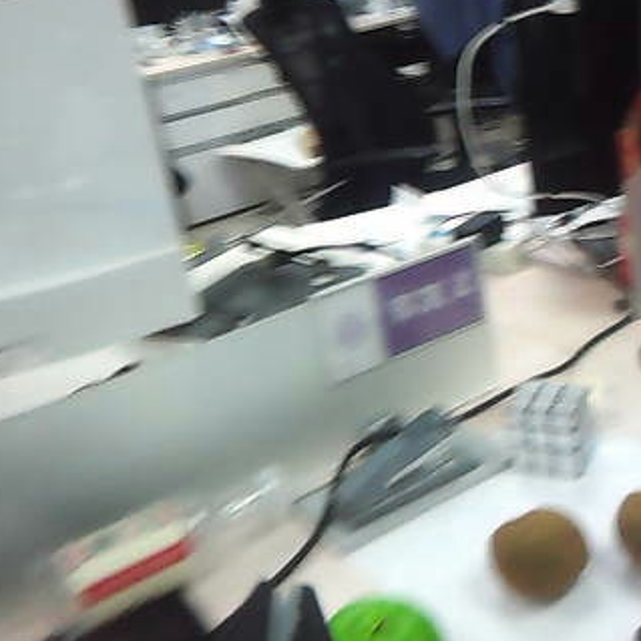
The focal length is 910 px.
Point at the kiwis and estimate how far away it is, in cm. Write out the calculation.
Location: (539, 551)
Endpoints: (506, 586), (571, 521)
Size in the image = sqrt((571 - 506)^2 + (586 - 521)^2) = 92 px
Physical size ≈ 6.2 cm
Depth = focal length * physical size / size in the image = 910 * 6.2 / 92 = 61.3 cm
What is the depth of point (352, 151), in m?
2.24
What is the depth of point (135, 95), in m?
0.79
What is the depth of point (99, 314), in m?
0.81
